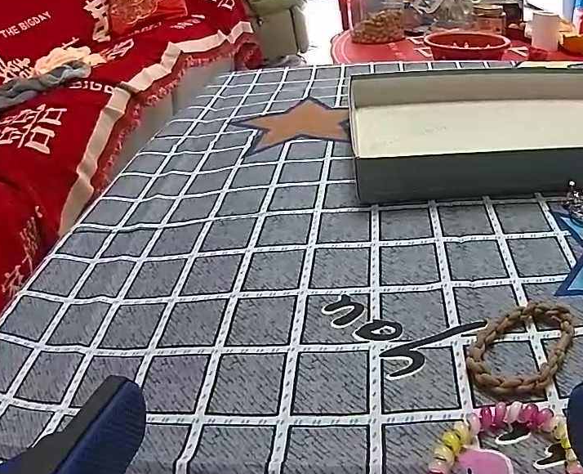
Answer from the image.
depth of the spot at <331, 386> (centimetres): 21.9
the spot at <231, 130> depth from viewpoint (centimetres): 51.2
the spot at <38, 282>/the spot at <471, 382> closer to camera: spot at <471, 382>
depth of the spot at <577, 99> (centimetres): 47.5
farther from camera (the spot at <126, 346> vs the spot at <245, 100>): spot at <245, 100>
